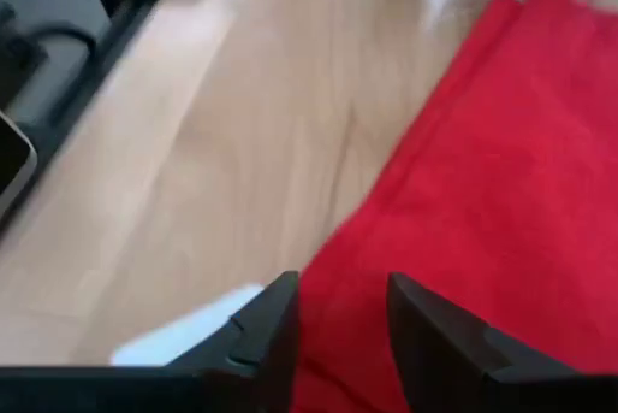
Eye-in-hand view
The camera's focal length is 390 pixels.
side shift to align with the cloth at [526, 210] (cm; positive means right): +6
